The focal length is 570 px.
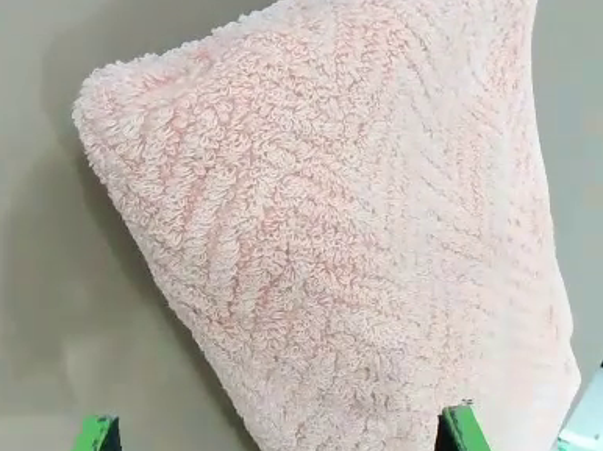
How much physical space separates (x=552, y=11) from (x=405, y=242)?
30.6 cm

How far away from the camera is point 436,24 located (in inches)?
6.65

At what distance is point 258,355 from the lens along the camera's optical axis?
0.489 ft

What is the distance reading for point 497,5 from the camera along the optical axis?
18.9 centimetres

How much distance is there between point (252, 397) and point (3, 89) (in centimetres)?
11.2

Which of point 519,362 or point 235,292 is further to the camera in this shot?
point 519,362

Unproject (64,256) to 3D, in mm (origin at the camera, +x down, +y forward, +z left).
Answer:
(8, 155, 69)

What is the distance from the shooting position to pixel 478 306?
198mm

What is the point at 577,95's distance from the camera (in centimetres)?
40.6

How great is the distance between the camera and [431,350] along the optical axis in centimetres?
17.8

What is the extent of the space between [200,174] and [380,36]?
6.7cm

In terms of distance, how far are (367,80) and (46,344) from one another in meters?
0.119

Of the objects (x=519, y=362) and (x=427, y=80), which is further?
(x=519, y=362)

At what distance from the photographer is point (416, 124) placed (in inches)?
6.64

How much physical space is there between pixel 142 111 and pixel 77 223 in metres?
0.051

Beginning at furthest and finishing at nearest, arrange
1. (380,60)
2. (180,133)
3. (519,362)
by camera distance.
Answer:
(519,362) → (380,60) → (180,133)

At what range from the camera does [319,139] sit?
145 mm

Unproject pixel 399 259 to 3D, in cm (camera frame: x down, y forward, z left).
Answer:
(1.0, 16.6, -2.9)

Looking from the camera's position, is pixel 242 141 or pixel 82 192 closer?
pixel 242 141

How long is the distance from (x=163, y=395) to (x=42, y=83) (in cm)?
10.6

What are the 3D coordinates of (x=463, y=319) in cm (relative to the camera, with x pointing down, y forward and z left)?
(3.2, 19.1, -5.7)

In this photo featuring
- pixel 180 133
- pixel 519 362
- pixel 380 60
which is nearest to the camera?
pixel 180 133

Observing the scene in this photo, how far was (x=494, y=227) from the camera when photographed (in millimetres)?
204
